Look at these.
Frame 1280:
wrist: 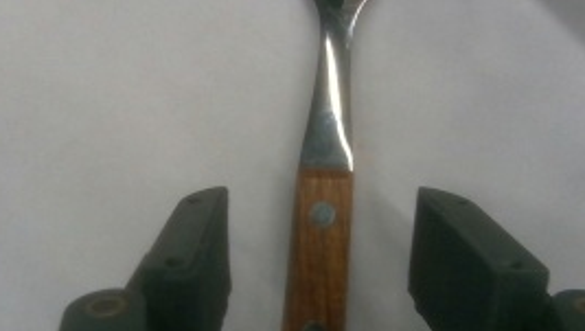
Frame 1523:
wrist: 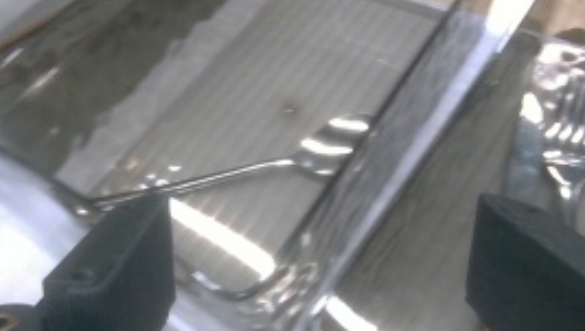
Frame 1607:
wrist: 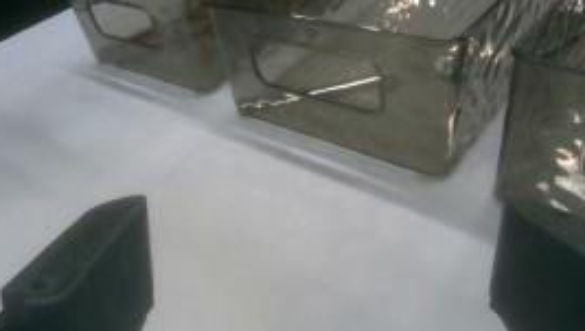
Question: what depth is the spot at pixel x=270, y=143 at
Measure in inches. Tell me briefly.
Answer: Roughly 11.6 inches from the viewpoint.

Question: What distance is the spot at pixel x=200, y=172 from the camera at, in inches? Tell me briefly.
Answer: About 11.1 inches.

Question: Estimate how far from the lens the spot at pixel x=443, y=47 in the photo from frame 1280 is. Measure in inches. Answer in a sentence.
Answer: The camera is 5.0 inches from the spot at pixel x=443, y=47 in the photo from frame 1280.

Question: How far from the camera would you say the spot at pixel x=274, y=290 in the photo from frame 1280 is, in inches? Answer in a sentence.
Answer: The depth is 4.8 inches.

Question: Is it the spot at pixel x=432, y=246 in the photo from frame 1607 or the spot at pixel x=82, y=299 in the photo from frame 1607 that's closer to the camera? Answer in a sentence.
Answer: The spot at pixel x=82, y=299 in the photo from frame 1607 is in front.

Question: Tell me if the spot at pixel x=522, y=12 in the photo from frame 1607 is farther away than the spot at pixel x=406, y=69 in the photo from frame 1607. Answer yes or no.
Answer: Yes.

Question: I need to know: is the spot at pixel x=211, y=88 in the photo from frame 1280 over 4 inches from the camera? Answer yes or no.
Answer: Yes.

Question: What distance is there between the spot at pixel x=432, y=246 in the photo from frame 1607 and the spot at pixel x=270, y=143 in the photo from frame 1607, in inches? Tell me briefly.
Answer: Somewhere around 4.7 inches.

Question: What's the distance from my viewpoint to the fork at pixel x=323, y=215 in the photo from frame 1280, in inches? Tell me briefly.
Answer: Around 4.3 inches.

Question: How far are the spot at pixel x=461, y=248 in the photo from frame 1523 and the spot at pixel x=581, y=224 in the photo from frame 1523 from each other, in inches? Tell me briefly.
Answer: Looks like 2.4 inches.

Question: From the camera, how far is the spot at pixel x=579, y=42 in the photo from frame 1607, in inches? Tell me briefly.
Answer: About 9.9 inches.

